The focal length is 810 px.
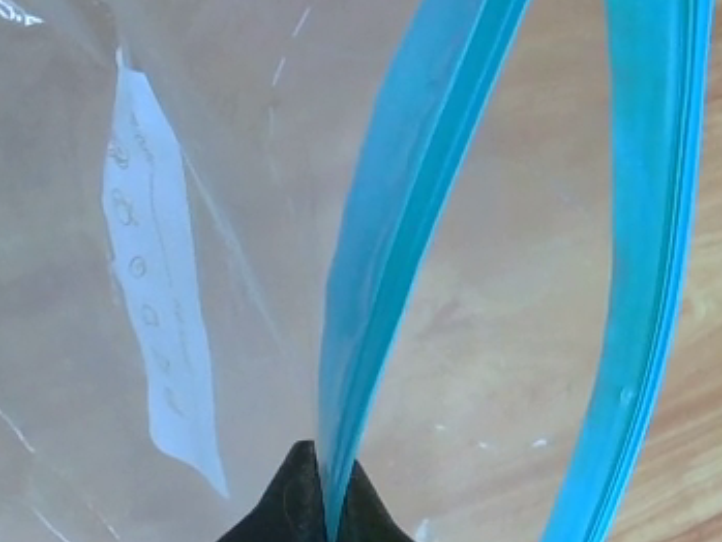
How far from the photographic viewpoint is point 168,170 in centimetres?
29.1

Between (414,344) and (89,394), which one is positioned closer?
(89,394)

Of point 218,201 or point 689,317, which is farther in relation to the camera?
point 689,317

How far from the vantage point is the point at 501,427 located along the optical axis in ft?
1.100

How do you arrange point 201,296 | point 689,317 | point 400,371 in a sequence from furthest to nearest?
point 689,317
point 400,371
point 201,296

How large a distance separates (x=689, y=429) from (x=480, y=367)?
10.8cm

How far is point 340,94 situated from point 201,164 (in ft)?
0.187

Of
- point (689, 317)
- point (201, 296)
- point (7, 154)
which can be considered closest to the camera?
point (7, 154)

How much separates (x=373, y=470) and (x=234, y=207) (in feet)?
0.384

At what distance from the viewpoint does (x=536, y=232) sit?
33.2 cm

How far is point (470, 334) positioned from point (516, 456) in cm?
5.8

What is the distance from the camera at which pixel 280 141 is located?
0.301m

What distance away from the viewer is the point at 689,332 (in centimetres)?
35.6

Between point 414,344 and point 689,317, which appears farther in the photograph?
point 689,317

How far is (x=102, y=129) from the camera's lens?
28.3 centimetres

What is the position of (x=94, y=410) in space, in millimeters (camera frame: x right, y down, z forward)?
(-98, 51, 290)

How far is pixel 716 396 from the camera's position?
0.363 m

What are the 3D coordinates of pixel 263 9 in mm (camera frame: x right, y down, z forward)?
(-35, -91, 295)

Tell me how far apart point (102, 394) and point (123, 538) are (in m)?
0.058

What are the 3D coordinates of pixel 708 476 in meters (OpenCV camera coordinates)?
(0.160, 0.095, 0.367)

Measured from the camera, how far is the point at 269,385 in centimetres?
30.7

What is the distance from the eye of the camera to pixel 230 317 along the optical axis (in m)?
0.301

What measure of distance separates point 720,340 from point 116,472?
10.38 inches
